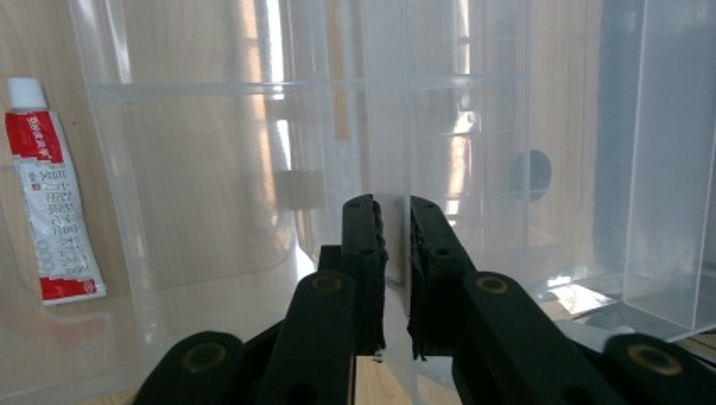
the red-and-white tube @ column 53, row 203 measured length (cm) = 12
